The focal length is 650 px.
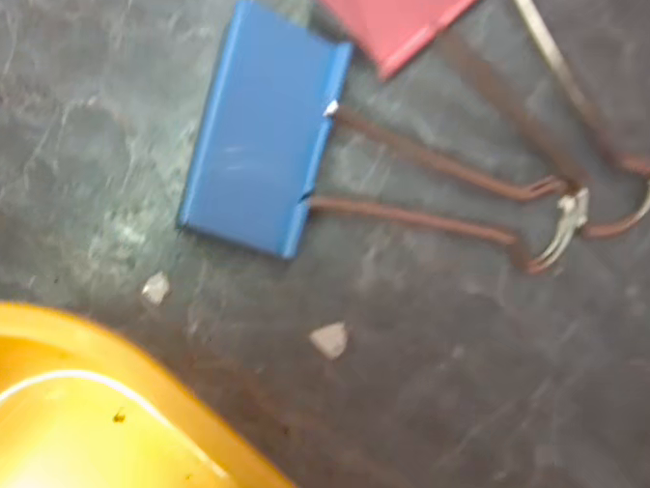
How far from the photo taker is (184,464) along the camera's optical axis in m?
0.168

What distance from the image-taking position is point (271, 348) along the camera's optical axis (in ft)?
0.579

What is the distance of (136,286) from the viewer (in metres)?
0.172

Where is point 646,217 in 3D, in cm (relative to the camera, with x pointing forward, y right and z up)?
(19.1, 7.5, 0.4)

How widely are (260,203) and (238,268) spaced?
0.021 m

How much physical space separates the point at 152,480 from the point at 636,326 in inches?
5.05

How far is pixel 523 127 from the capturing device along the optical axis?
0.188 meters

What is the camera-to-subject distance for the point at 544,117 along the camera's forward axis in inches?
7.45

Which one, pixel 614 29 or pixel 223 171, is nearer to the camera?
pixel 223 171

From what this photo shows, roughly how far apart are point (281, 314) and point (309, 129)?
0.147 feet

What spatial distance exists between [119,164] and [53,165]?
0.73 inches

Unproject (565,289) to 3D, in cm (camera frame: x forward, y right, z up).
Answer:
(18.8, 5.7, -1.2)

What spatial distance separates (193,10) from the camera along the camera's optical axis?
17.9 centimetres

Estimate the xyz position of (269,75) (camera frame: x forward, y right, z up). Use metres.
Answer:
(0.162, -0.015, 0.037)

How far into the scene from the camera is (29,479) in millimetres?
162

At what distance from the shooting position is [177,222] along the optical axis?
0.174 metres

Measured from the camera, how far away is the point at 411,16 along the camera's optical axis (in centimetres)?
17.9

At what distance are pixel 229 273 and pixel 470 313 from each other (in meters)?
0.063

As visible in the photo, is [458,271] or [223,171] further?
[458,271]

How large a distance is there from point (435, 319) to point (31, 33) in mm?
130

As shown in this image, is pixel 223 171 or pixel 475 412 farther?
pixel 475 412
